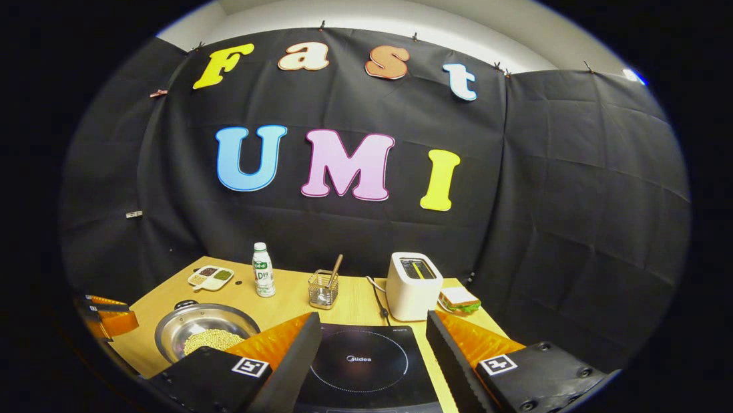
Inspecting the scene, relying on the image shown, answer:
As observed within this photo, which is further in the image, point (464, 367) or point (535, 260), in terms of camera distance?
point (535, 260)

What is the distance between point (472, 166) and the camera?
3.230 ft

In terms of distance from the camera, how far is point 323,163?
881mm

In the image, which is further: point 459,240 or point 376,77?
point 459,240

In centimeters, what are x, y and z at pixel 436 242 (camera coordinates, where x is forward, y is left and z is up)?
(101.8, -35.6, -20.2)

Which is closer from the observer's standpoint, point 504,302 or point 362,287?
point 362,287

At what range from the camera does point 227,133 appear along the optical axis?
0.76 m

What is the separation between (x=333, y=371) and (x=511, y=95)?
5.416 ft

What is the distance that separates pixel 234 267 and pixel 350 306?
55.0cm

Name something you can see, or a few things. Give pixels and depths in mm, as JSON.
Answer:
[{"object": "sandwich", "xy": [458, 300], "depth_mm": 587}]

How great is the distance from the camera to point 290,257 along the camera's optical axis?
0.93m

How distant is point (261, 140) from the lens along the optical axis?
81.1 cm

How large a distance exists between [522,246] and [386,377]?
0.95 m

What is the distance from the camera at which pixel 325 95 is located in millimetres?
827

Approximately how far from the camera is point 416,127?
3.005 feet

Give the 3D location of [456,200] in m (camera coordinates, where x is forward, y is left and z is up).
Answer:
(0.999, -0.453, 0.037)

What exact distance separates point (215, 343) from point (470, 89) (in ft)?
5.29

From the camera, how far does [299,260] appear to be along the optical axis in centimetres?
94.0
